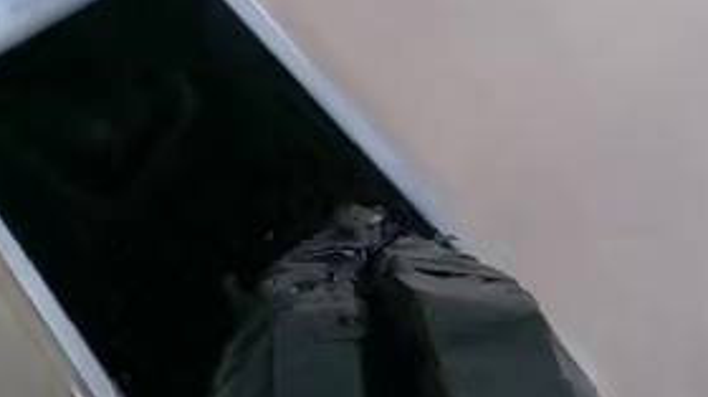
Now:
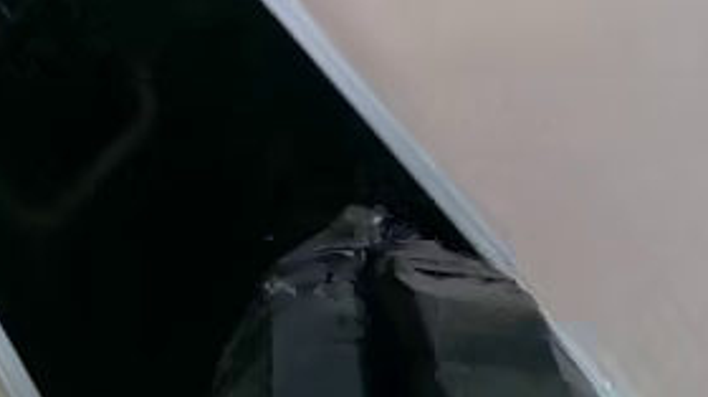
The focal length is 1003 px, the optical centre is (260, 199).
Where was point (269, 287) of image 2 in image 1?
on the gripper
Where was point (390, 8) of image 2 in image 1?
[382, 65]
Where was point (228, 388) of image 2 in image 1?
on the gripper
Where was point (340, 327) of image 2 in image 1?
on the gripper
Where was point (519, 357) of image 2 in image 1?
on the gripper
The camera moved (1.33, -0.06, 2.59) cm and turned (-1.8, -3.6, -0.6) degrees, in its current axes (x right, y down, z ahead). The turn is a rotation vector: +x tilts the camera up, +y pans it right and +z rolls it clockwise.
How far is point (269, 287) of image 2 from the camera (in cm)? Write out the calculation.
Same point in image 1: it moves with the camera, so can't triangulate
Estimated depth ≈ 8.0 cm
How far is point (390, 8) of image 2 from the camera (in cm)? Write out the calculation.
Same point in image 1: (382, 65)
Lens distortion: small
With the camera's turn undone = (382, 65) rotated by (1.8, 3.6, 0.6) degrees = (449, 33)
Shift in x = 449 - 390 = 59 px
Pixels from centre = 449 - 260 = 189 px
Depth = (focal length × move right - pixels from centre × move ahead) / shift = (1003 × 1.33 - 189 × 2.59) / 59 = (1333.99 - 489.51) / 59 = 844.48 / 59 = 14.3 cm
